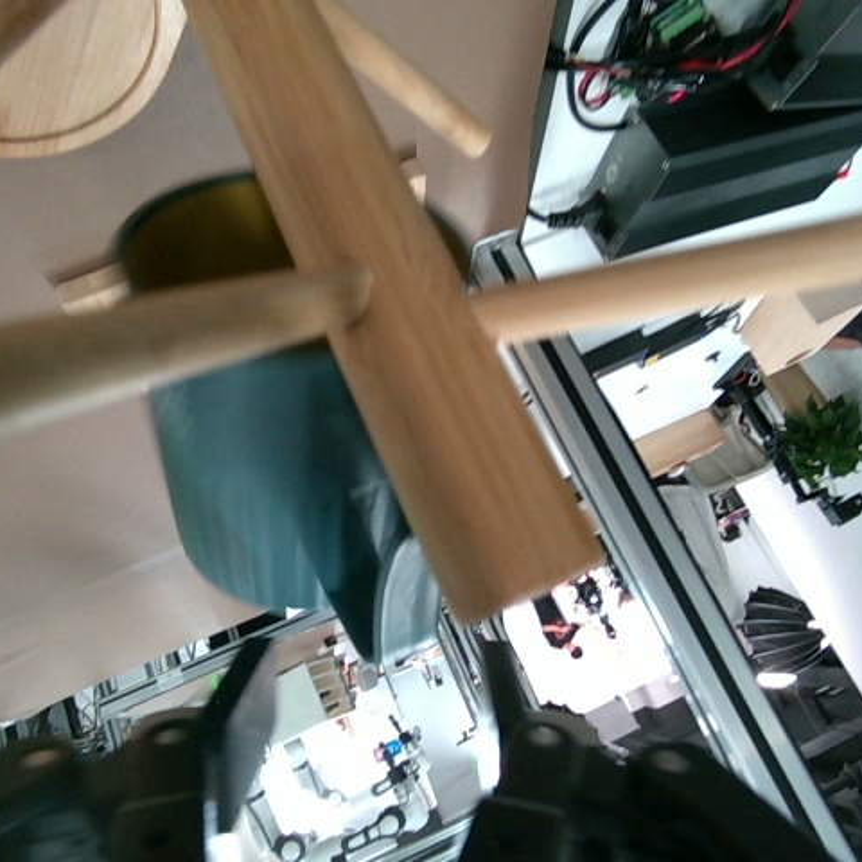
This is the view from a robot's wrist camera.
how far r the fingers from the peg at (x=90, y=351)
Answer:
121 millimeters
